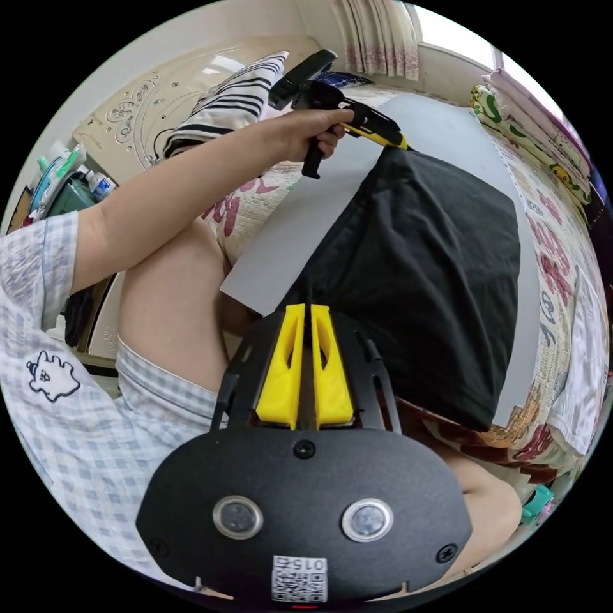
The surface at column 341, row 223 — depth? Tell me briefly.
The surface at column 341, row 223 appears at a camera distance of 18.5 centimetres.
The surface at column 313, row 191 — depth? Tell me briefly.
The surface at column 313, row 191 appears at a camera distance of 22.0 centimetres.
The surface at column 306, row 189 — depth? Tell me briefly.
The surface at column 306, row 189 appears at a camera distance of 22.6 centimetres.
